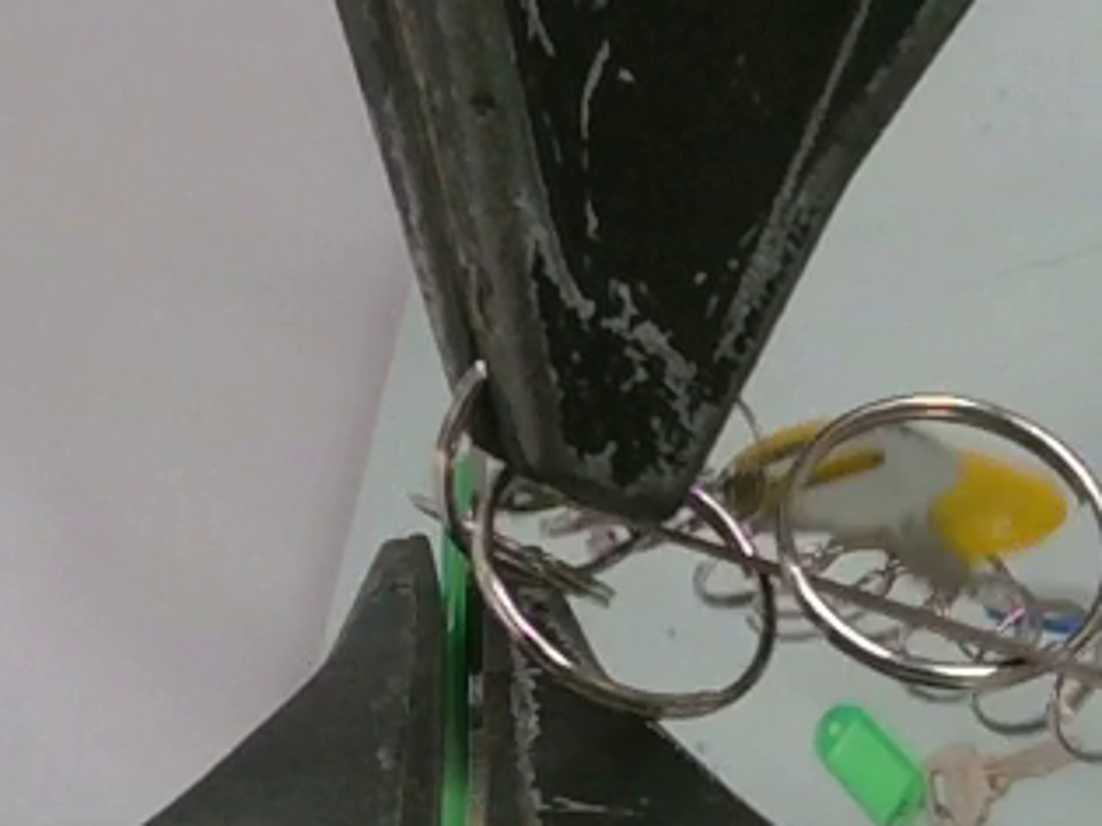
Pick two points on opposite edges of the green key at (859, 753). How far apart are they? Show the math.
Physical span: about 4.4 cm
Opposite edges: (825, 714), (915, 816)
Apparent span = sqrt((915 - 825)^2 + (816 - 714)^2) = 136 px
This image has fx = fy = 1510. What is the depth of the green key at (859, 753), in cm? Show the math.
Distance from the camera = focal length * physical span / apparent span = 1510 * 4.4 / 136 = 48.9 cm
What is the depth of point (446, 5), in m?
0.092
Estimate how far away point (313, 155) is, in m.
0.769
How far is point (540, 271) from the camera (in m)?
0.099
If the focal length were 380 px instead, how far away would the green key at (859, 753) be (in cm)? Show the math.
Distance from the camera = focal length * physical span / apparent span = 380 * 4.4 / 136 = 12.3 cm
